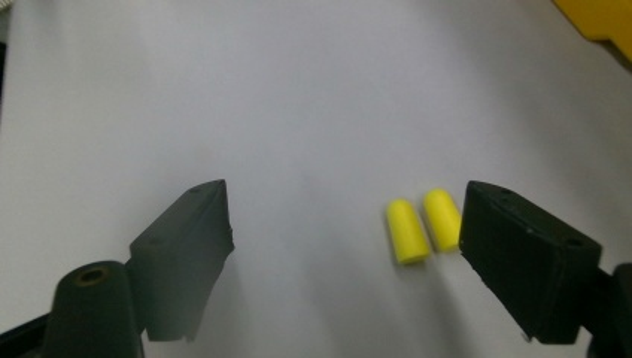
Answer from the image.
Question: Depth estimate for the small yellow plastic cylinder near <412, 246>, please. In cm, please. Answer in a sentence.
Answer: The distance between the lens and the small yellow plastic cylinder near <412, 246> is 11.9 cm.

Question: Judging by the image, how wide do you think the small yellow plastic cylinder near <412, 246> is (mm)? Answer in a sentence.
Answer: The small yellow plastic cylinder near <412, 246> has a width of 11 mm.

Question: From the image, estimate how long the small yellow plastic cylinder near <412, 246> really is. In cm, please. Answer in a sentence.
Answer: Taking its longest dimension, the small yellow plastic cylinder near <412, 246> measures about 2.5 cm.

